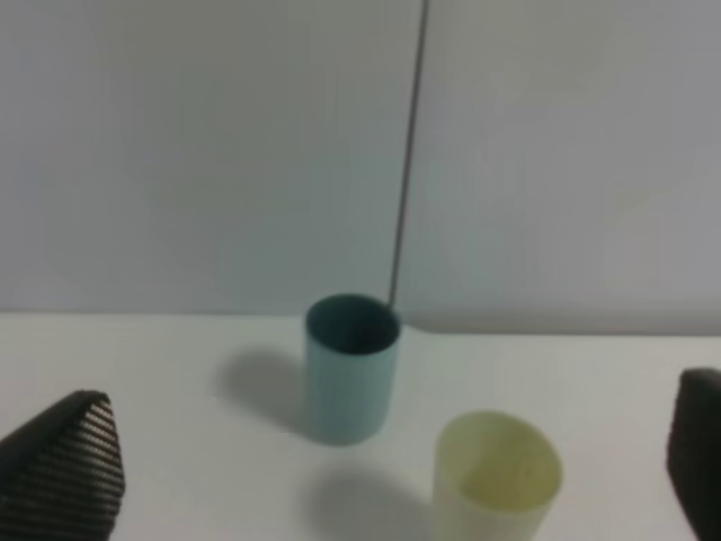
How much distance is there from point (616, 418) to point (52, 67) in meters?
0.492

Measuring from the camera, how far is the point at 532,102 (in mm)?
529

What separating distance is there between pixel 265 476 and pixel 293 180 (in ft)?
0.747

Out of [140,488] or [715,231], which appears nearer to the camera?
[140,488]

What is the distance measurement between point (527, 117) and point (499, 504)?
291 mm

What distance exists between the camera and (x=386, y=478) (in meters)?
0.460

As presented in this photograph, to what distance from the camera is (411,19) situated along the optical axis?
0.485 m

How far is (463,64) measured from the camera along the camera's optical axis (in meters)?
0.508

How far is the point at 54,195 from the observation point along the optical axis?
543 millimetres

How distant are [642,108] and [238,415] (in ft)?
1.275

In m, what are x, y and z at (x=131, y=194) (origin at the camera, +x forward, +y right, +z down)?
(0.546, -0.181, -0.057)

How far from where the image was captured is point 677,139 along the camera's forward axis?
55.8 centimetres

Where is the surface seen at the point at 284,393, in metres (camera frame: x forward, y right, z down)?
(0.522, -0.057, 0.097)

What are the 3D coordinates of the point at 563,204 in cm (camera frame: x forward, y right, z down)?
(58.3, 17.3, -5.3)

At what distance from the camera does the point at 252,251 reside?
1.911ft

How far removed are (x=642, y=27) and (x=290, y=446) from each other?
39.4cm

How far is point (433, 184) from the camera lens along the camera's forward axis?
0.562 metres

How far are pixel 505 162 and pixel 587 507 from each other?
0.869ft

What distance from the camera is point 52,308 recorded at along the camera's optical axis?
1.963ft
